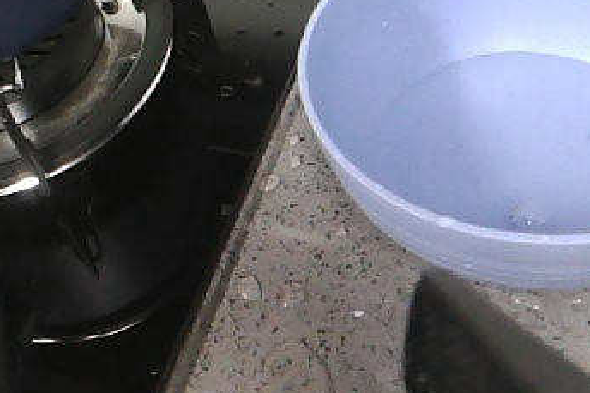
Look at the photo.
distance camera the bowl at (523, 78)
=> Approximately 0.334 m.
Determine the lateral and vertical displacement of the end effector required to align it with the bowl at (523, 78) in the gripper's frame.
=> Right by 0.127 m, down by 0.034 m.
